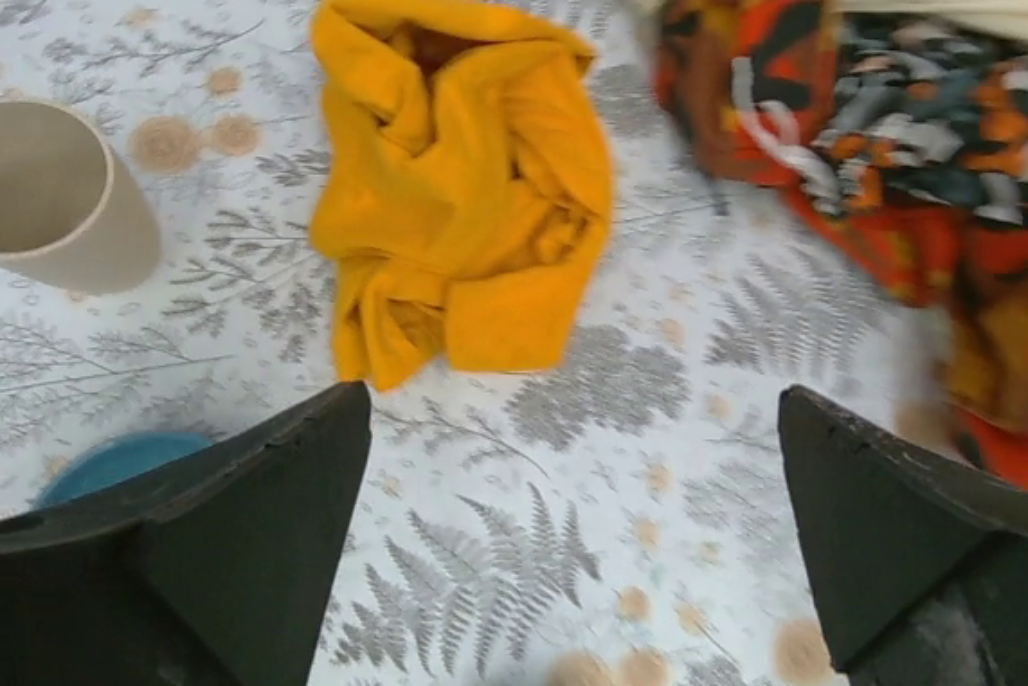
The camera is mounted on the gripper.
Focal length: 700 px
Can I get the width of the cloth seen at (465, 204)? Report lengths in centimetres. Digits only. 16.8
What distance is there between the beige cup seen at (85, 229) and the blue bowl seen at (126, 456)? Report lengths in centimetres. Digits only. 12.2
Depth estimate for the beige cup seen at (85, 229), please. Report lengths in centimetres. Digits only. 30.6
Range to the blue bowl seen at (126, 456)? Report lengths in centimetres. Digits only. 35.5
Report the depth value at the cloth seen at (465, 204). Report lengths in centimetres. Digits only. 35.1
